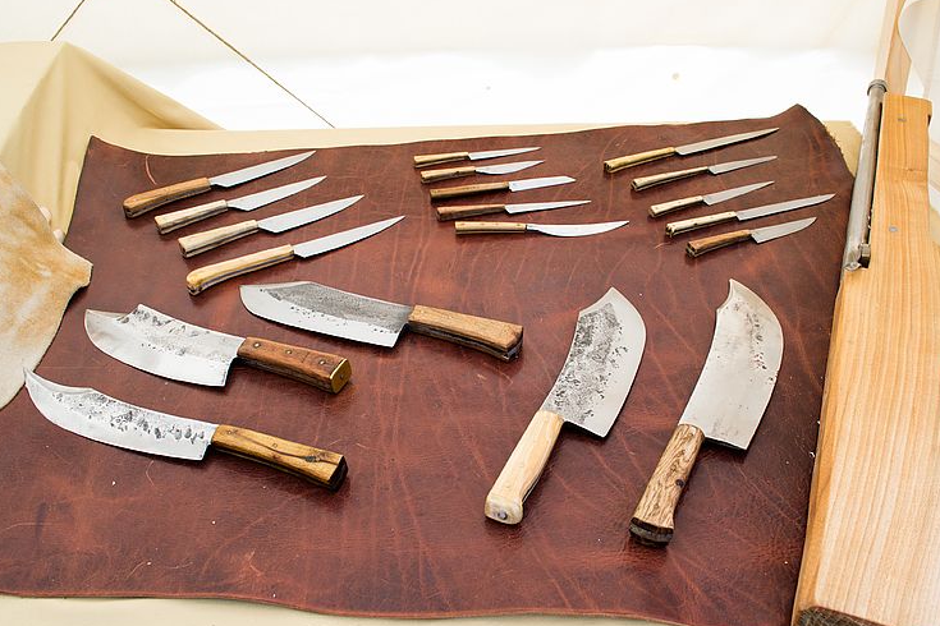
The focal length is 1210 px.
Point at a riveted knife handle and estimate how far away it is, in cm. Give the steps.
Location: (283, 455)
Edge pixels: (212, 435), (347, 474)
Apparent span = sqrt((347 - 212)^2 + (474 - 435)^2) = 141 px
Physical span ≈ 11.2 cm
Depth = focal length * physical span / apparent span = 1210 * 11.2 / 141 = 96.1 cm
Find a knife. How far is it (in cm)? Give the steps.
Location: (174, 432)
Edge pixels: (31, 399), (345, 473)
Apparent span = sqrt((345 - 31)^2 + (473 - 399)^2) = 323 px
Physical span ≈ 26.8 cm
Depth = focal length * physical span / apparent span = 1210 * 26.8 / 323 = 100.4 cm
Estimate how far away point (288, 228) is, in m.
1.245
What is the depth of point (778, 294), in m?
1.136
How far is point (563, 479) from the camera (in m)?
0.966
